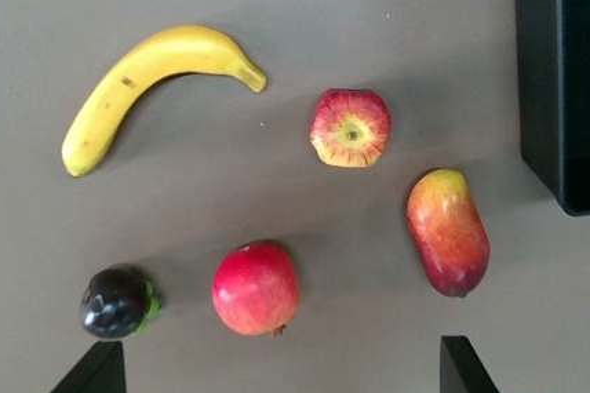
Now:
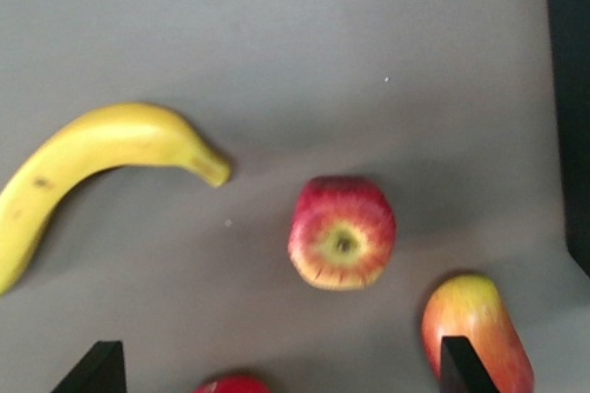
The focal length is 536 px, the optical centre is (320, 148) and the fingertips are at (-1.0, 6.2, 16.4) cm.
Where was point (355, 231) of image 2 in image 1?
[360, 124]
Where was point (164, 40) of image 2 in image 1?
out of view
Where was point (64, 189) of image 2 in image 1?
[142, 88]
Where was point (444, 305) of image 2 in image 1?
[424, 190]
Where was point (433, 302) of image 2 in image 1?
[416, 188]
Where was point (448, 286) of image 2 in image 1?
[428, 176]
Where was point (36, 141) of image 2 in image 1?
[121, 51]
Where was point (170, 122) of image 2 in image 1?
[223, 40]
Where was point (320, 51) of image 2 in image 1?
out of view
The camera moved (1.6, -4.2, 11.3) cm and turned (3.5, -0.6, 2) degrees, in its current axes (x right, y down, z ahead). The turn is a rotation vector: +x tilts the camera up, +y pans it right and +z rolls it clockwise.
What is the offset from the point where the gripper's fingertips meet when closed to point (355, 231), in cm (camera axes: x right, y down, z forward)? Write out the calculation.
Match in image 1: (360, 124)
Lens distortion: small
Without the rotation = (360, 124) rotated by (-3.5, 0.6, -2) degrees = (365, 155)
Parallax in y = 155 − 231 = -76 px
Pixels from centre = 155 − 148 = 7 px
Depth = (focal length × move down − pixels from centre × move ahead) ÷ parallax = (536 × (-4.2) − 7 × 11.3) ÷ (-76) = (-2251.2 − 79.1) ÷ (-76) = -2330.3 ÷ (-76) = 30.7 cm
Right of the camera = (x − centre x) × depth ÷ focal length = (355 − 320) × 30.7 ÷ 536 = 2.0 cm
Down from the camera = (y − centre y) × depth ÷ focal length = (231 − 148) × 30.7 ÷ 536 = 4.8 cm
Offset = (right, down, depth) − fingertips = (2.0, 4.8, 30.7) − (-1.0, 6.2, 16.4) = (3.0, -1.4, 14.3) cm
Would the fingertips close on that exact spot? no
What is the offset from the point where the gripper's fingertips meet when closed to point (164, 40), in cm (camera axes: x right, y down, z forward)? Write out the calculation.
Match in image 1: out of view, so can't triangulate
Depth by eye ≈ 33.8 cm
Right of the camera = (x − centre x) × depth ÷ focal length = (164 − 320) × 33.8 ÷ 536 = -9.8 cm
Down from the camera = (y − centre y) × depth ÷ focal length = (40 − 148) × 33.8 ÷ 536 = -6.8 cm
Offset = (right, down, depth) − fingertips = (-9.8, -6.8, 33.8) − (-1.0, 6.2, 16.4) = (-8.8, -13.0, 17.4) cm
Would the fingertips close on that exact spot? no
